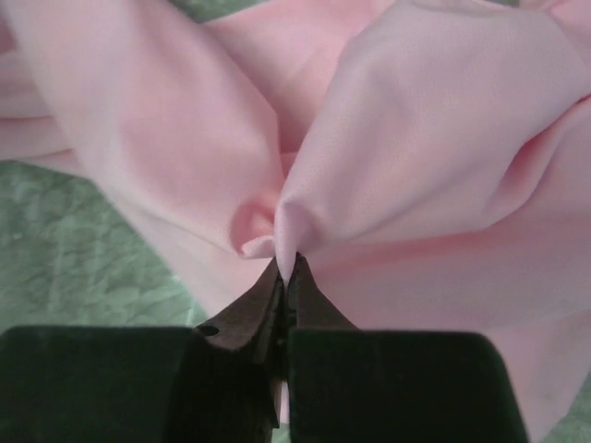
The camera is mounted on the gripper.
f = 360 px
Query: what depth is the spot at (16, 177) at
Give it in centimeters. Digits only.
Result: 24.8
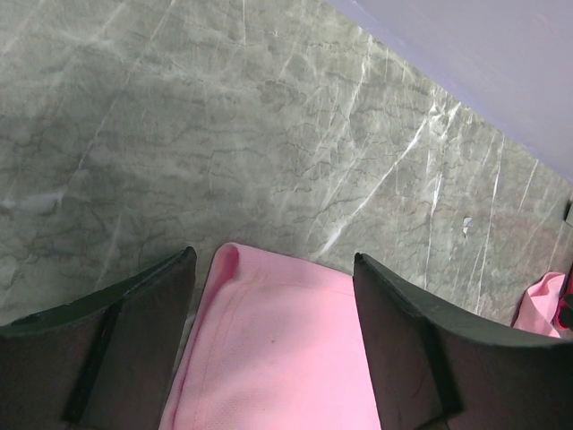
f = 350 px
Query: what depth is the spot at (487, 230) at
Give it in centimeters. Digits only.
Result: 32.4
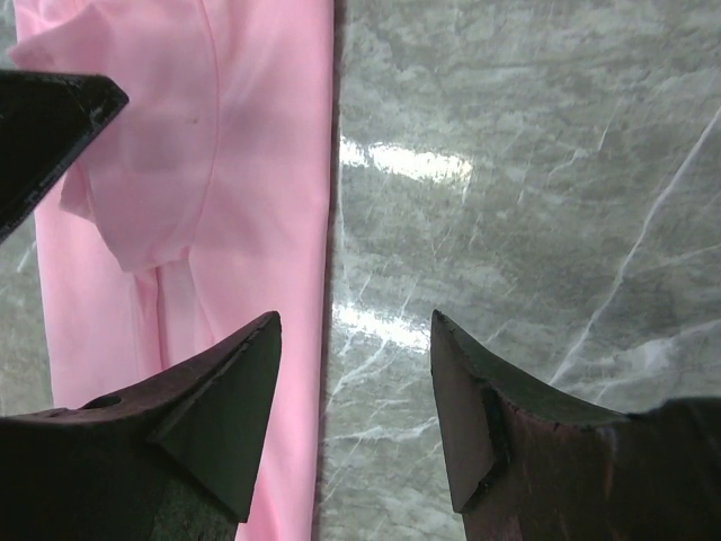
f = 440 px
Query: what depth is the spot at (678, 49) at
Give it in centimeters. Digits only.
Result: 16.6
